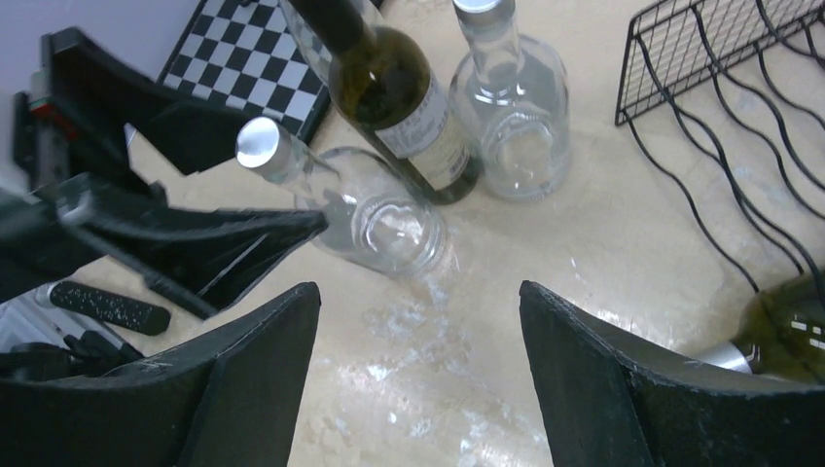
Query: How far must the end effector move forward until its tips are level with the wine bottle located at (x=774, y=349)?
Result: approx. 5.8cm
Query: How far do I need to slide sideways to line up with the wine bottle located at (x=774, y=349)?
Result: right 24.5cm
